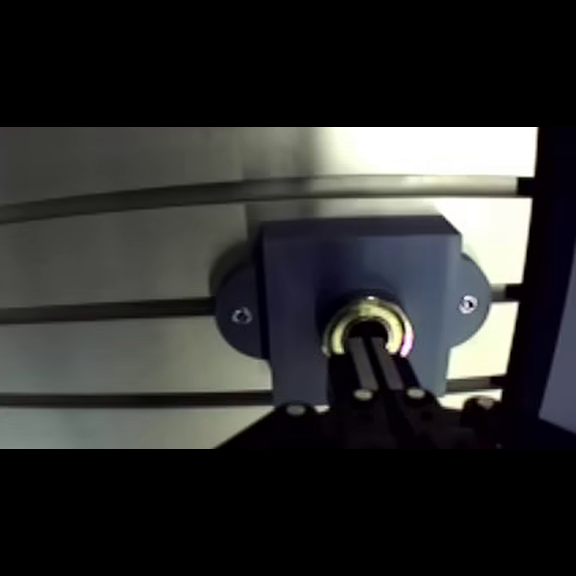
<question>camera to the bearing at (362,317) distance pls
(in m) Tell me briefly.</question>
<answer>Somewhere near 0.193 m.</answer>
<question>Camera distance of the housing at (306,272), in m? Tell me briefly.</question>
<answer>Its depth is about 0.193 m.</answer>
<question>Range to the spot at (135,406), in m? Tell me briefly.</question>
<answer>0.249 m from the camera.</answer>
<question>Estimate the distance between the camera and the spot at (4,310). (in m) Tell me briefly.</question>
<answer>It's roughly 0.230 m from the lens.</answer>
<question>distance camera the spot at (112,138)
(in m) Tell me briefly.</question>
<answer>About 0.193 m from the camera.</answer>
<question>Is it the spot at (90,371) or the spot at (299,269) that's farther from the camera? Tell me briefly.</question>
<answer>Farther: the spot at (90,371)</answer>
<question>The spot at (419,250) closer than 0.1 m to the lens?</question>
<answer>No</answer>
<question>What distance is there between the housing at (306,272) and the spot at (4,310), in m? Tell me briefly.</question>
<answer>Roughly 0.150 m.</answer>
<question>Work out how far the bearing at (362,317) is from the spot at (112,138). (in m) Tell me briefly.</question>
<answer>Just about 0.119 m.</answer>
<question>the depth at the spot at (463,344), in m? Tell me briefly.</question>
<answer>It's roughly 0.236 m from the lens.</answer>
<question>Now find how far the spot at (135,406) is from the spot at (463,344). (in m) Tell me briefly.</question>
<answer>About 0.162 m.</answer>
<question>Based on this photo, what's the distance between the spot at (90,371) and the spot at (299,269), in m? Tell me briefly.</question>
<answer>About 0.119 m apart.</answer>
